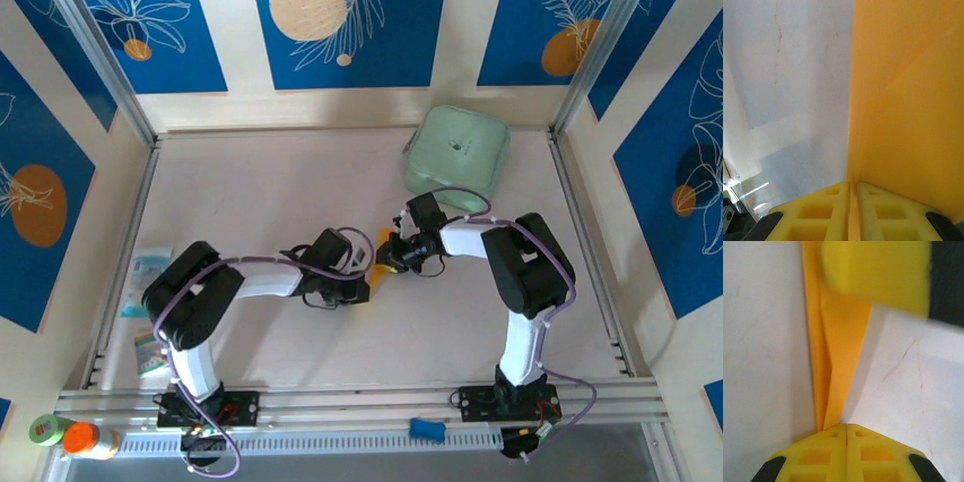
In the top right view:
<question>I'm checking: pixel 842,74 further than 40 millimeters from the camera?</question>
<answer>Yes</answer>
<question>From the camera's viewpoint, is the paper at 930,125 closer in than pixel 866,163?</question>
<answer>Yes</answer>
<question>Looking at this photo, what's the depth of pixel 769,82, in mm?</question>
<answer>133 millimeters</answer>
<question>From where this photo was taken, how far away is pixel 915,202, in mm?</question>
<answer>70 millimeters</answer>
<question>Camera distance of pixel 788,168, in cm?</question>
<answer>16.3 centimeters</answer>
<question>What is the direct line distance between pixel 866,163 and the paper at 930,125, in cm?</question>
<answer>3.4 centimeters</answer>
